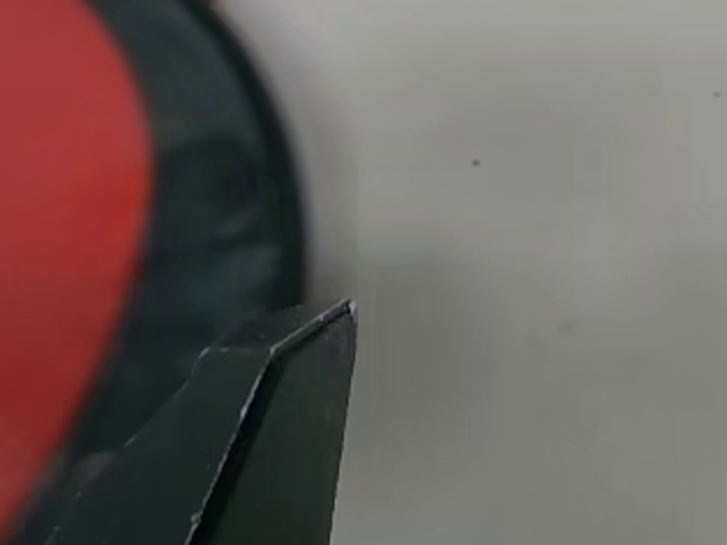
Prompt: What distance is there between the spot at (158, 465) and the spot at (45, 45) (m)? Roughly is fine. Answer in JSON.
Response: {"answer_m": 0.12}

Prompt: How much distance separates the camera from the spot at (169, 287) (m)? Roughly is fine. Answer in JSON.
Response: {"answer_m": 0.15}

Prompt: What's the distance from my viewpoint to the spot at (158, 465) (m)? Roughly is fine. Answer in JSON.
Response: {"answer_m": 0.07}

Prompt: What is the true 3D distance from the spot at (169, 287) to the spot at (578, 322) (m)? Roughly is fine. Answer in JSON.
Response: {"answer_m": 0.07}

Prompt: From the camera, how far is the spot at (393, 206) (m)? Roughly is fine. Answer in JSON.
Response: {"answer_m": 0.17}

Prompt: Camera distance of the spot at (45, 45) (m)? Roughly is fine. Answer in JSON.
Response: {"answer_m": 0.17}

